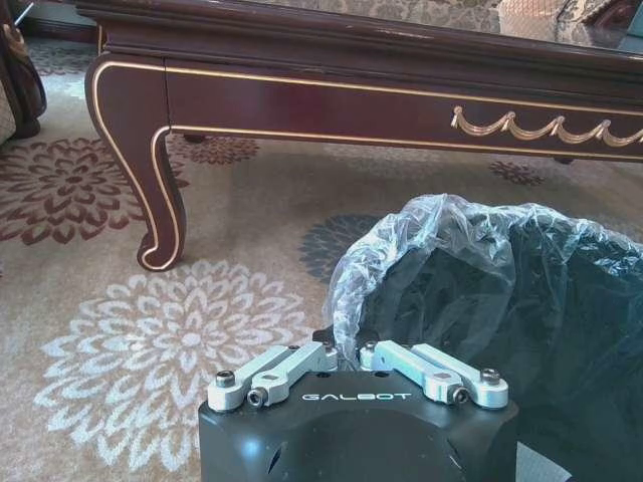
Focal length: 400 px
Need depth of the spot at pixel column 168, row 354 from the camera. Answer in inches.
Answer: 26 inches
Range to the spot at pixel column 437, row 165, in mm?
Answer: 1456 millimetres
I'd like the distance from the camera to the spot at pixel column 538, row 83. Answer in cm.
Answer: 69 centimetres
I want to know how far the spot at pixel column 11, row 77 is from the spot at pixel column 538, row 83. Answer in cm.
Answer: 132 centimetres
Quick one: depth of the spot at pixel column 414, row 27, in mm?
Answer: 579 millimetres
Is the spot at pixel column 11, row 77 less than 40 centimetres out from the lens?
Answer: No
